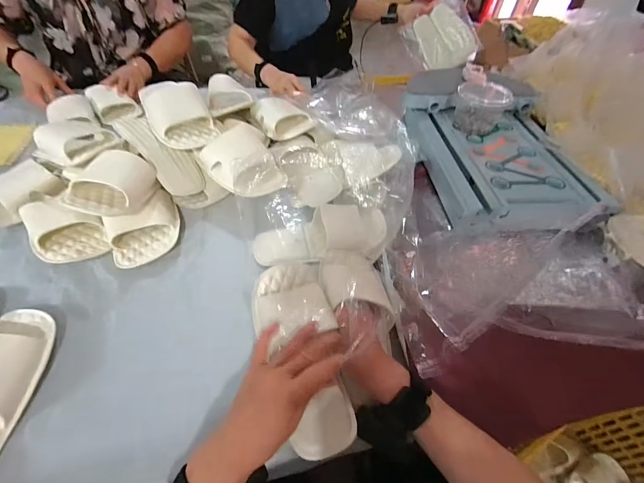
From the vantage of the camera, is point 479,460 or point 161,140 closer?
point 479,460

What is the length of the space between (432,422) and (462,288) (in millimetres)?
254

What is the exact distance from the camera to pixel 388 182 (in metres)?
0.606

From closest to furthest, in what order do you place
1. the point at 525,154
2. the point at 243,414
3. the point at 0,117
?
the point at 243,414, the point at 525,154, the point at 0,117

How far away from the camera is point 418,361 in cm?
39.7

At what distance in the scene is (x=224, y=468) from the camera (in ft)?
0.878

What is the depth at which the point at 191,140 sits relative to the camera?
2.024ft

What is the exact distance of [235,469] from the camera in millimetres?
268

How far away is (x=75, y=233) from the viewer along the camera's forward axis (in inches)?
21.77

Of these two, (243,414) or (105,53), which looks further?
(105,53)

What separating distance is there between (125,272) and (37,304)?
0.122 m

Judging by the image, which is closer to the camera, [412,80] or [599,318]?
[599,318]

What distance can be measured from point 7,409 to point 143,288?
198 millimetres

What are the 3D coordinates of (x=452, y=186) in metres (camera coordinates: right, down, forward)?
(0.255, -0.108, 0.613)

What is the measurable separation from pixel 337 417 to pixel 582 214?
61.6 cm

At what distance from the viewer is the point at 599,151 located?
0.635m

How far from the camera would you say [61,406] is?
1.295 ft

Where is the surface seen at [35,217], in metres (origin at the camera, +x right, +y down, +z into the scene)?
(-0.489, -0.042, 0.543)

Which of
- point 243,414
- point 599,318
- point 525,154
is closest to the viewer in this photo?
point 243,414

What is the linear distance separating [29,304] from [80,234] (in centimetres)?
13.1

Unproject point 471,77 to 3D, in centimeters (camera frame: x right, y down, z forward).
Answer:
(39.2, -43.1, 82.2)

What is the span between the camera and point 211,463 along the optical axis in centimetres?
27.2

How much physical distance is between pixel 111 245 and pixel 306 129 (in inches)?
17.34
